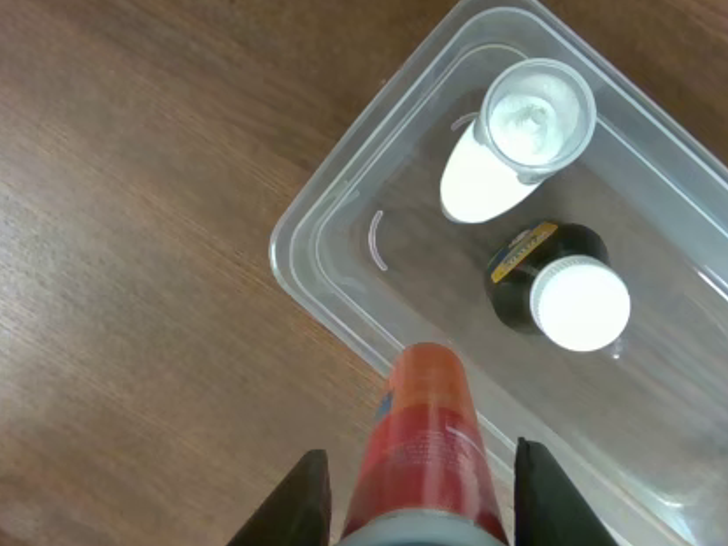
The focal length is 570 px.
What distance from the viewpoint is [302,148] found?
30.3cm

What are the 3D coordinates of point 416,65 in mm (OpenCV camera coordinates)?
(19, -72, 196)

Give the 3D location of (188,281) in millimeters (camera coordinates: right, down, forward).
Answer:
(-95, 5, 318)

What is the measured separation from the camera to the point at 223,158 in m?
0.31

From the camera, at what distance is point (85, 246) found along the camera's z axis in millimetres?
323

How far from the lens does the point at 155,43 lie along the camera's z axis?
305 millimetres

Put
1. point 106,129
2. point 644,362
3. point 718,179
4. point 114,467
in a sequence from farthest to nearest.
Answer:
point 114,467 → point 106,129 → point 644,362 → point 718,179

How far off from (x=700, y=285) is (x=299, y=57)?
9.49 inches

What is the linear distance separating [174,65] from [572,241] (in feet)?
0.73

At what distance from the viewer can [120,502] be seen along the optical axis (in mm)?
339

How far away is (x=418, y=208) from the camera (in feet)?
0.98

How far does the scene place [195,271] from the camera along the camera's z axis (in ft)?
1.04

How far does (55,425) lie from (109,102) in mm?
186

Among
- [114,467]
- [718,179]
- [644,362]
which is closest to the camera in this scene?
[718,179]

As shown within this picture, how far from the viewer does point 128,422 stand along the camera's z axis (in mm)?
333

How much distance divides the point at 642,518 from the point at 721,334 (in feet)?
0.36

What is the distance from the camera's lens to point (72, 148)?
317 mm

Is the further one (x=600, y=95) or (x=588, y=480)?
(x=588, y=480)

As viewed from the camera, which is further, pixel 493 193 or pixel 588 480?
pixel 588 480

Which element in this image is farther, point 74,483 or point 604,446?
point 74,483

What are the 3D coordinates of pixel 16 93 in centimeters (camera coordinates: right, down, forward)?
(-18.7, -9.7, 31.7)

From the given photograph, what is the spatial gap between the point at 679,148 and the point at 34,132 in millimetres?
317

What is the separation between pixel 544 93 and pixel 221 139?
203 mm
